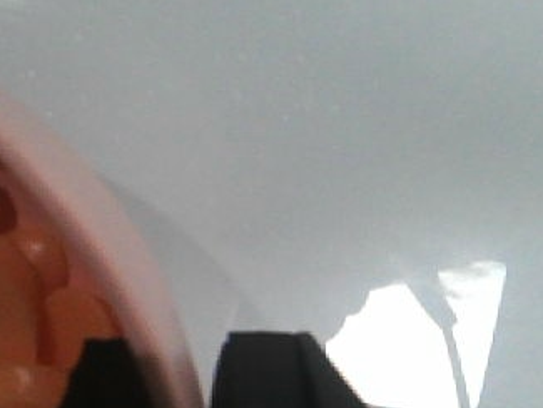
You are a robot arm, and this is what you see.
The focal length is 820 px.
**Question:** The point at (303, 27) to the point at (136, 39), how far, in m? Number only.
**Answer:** 0.030

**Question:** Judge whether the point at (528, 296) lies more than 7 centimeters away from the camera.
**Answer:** Yes

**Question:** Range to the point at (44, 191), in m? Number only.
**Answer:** 0.144

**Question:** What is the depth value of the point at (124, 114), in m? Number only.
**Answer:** 0.150

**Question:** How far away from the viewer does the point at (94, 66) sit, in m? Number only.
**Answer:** 0.148

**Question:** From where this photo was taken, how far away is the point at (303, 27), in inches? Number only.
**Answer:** 5.8

